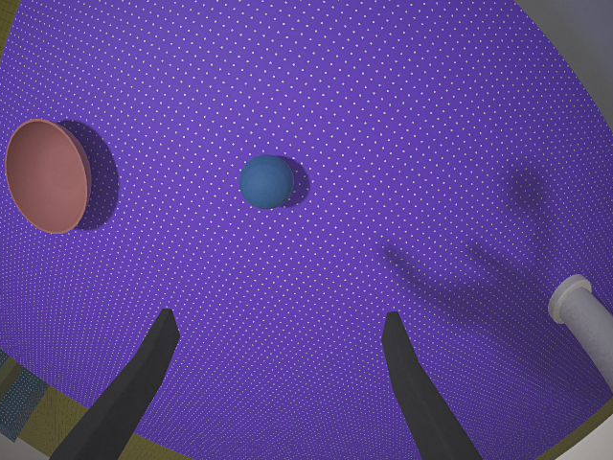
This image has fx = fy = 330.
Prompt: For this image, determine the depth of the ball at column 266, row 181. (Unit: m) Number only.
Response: 0.302

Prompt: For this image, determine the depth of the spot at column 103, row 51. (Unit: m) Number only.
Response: 0.287

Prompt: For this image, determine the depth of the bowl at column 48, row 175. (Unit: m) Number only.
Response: 0.343

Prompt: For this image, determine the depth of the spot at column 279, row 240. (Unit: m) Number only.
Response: 0.388

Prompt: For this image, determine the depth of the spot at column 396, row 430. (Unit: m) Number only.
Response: 0.576

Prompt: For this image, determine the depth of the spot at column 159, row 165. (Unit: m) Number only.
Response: 0.348

